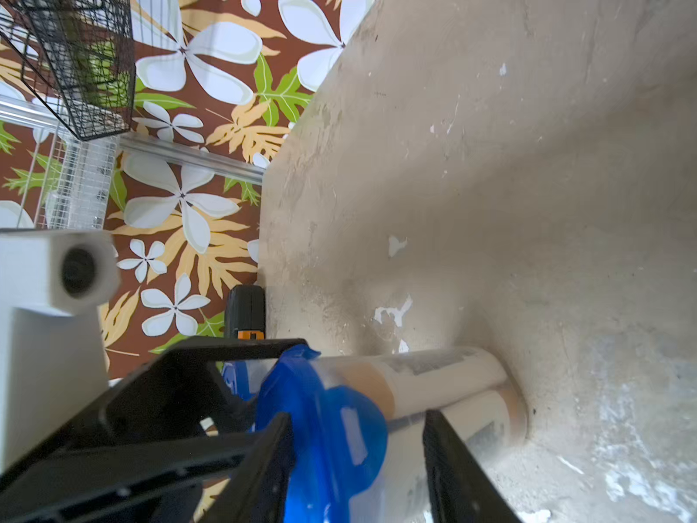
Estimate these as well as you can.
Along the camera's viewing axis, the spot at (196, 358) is 17.3 cm out.
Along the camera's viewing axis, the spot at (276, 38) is 48.5 cm out.
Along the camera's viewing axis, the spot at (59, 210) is 59.0 cm out.
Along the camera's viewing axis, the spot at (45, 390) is 12.2 cm out.
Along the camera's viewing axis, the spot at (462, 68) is 25.4 cm out.
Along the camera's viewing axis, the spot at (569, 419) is 16.4 cm out.
